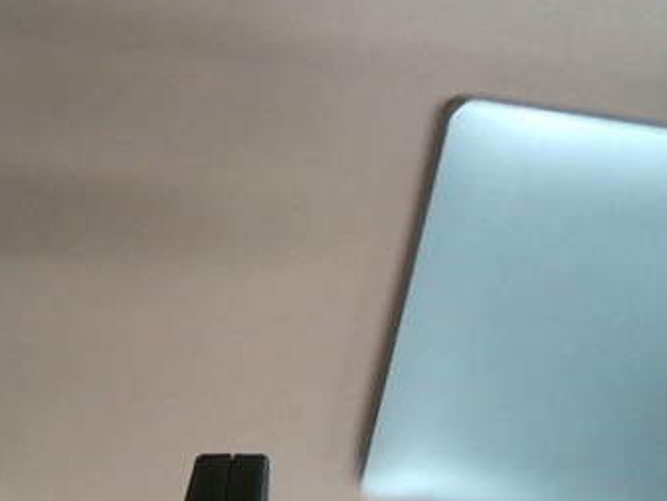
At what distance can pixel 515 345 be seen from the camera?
374 mm

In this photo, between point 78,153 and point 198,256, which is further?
point 198,256

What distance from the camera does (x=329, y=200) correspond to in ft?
1.100

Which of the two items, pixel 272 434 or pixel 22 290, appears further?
pixel 272 434

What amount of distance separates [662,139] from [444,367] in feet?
0.464

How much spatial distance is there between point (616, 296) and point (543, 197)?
0.065 metres

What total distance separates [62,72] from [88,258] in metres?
0.083

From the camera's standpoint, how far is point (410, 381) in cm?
37.6

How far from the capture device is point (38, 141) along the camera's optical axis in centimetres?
30.9

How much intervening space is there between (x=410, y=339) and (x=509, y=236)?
6.6 cm

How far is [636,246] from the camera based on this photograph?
0.358m

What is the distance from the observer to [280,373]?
1.218 feet

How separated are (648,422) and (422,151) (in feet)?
0.627

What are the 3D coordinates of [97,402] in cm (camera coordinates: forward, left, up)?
(36.8, 11.4, -7.3)

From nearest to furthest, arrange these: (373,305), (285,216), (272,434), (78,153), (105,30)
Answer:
(105,30) < (78,153) < (285,216) < (373,305) < (272,434)

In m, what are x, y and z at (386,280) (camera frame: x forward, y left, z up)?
(0.356, -0.024, -0.013)

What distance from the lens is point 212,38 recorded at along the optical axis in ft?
0.983

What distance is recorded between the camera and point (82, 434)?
37.5 cm

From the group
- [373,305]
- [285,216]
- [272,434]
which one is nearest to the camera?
[285,216]

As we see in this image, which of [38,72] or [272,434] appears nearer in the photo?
[38,72]

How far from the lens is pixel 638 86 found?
329mm

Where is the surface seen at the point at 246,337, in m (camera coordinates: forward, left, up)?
(0.361, 0.041, -0.040)

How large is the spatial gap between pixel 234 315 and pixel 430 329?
92mm
